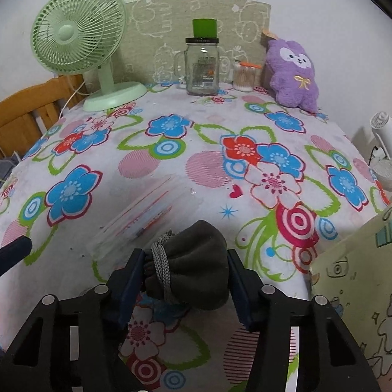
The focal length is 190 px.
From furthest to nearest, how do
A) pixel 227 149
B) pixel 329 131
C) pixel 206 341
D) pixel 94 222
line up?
pixel 329 131 → pixel 227 149 → pixel 94 222 → pixel 206 341

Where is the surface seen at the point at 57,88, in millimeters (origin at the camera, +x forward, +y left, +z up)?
(401, 439, 362)

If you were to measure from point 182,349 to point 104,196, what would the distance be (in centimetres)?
16.6

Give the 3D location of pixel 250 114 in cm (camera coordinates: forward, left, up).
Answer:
(31.3, -10.2, 15.1)

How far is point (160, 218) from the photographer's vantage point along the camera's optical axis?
156mm

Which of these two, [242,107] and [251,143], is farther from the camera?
[242,107]

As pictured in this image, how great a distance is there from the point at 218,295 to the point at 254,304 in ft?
0.087

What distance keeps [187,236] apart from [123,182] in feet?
0.392

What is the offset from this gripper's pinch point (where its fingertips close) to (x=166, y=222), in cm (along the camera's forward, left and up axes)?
(3.1, 1.9, 2.1)

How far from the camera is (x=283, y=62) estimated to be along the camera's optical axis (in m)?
0.321

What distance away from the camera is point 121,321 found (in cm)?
5.9

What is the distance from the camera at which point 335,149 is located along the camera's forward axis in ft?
0.856

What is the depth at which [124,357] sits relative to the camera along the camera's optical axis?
3.46 inches

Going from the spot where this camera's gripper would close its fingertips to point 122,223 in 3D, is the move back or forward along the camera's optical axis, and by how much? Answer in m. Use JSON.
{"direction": "forward", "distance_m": 0.019}

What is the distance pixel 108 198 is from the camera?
0.600ft

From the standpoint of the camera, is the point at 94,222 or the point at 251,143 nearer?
the point at 94,222

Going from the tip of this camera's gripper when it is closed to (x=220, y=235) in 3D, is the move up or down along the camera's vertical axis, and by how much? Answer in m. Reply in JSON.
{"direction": "up", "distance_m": 0.019}

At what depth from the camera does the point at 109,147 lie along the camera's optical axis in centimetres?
24.5

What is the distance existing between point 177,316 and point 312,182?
0.210m

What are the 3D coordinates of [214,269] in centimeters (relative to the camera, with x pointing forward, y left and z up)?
(9.7, -1.1, -4.1)

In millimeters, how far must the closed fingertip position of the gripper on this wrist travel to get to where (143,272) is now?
36

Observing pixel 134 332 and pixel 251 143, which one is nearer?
pixel 134 332

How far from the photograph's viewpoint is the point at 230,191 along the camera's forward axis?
0.620 ft

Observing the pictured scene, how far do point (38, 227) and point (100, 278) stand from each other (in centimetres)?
11.2

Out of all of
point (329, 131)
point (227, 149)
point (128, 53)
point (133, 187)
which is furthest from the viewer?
point (128, 53)

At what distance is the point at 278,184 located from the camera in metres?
0.194

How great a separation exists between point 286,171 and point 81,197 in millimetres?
246
